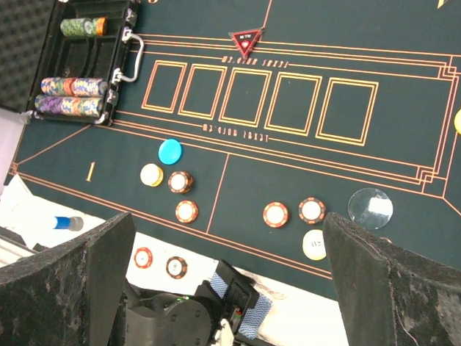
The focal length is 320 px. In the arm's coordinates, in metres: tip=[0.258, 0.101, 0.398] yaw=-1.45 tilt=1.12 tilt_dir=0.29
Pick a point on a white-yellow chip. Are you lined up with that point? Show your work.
White-yellow chip: at (313, 247)
Where the gripper would land if lowered straight down: (320, 238)
Gap right in the image ≈ -0.008 m
Gap up in the image ≈ -0.014 m
Image right, in the arm's axes = (cos(yaw), sin(yaw)) = (cos(-1.45), sin(-1.45)) = (0.121, -0.993)
Image up, in the arm's axes = (-sin(yaw), cos(yaw)) = (0.993, 0.121)
Move = gap right * image right + gap up * image up = -0.008 * (0.121, -0.993) + (-0.014) * (0.993, 0.121) = (-0.015, 0.006) m
Goal = tip + move = (0.258, 0.101) + (-0.015, 0.006) = (0.243, 0.107) m
Length of the move = sqrt((-0.015)^2 + 0.006^2) = 0.016 m
Lined up (within 0.02 m)? 0.016 < 0.02, so yes
